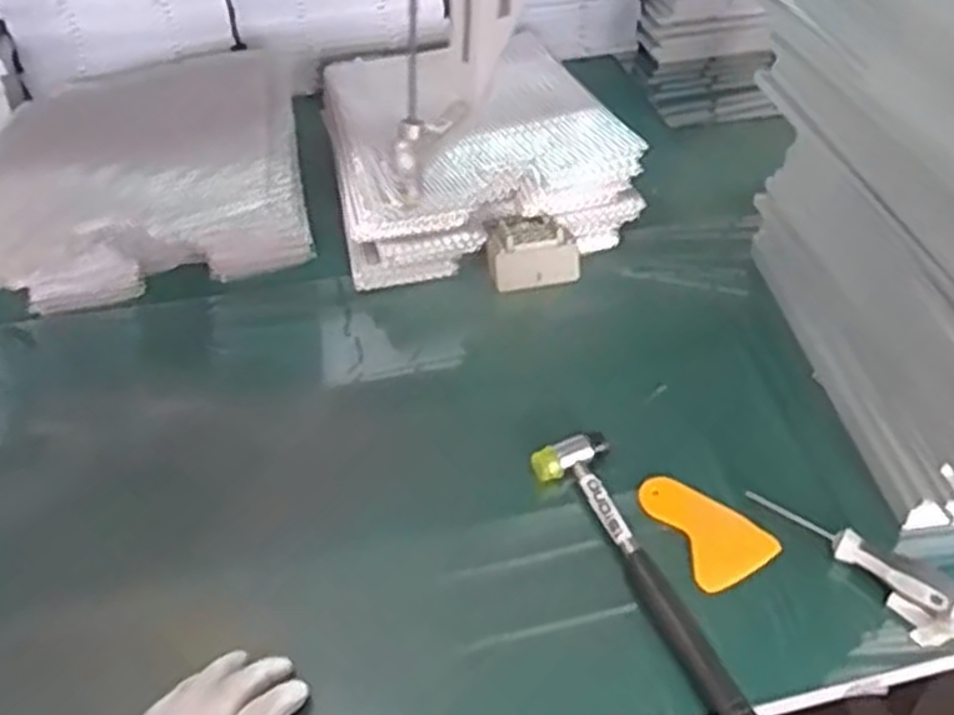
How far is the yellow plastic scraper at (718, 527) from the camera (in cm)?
65.1
